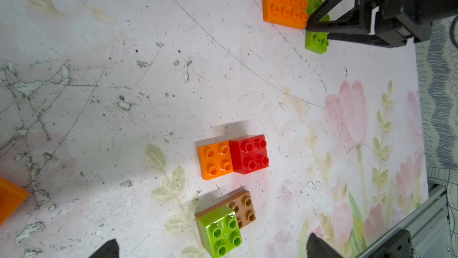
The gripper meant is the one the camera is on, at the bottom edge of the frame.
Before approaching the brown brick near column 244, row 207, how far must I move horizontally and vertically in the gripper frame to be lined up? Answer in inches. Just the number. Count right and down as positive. 1.3, 2.6
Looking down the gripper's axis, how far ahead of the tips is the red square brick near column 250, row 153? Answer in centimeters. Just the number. 10.3
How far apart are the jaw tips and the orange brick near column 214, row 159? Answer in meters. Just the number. 0.104
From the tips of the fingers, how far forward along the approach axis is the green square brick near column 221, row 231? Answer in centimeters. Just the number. 5.7
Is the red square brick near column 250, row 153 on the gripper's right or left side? right
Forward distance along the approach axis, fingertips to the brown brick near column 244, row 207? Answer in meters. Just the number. 0.095
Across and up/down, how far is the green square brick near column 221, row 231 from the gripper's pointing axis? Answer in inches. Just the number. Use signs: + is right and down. 0.3, 2.2
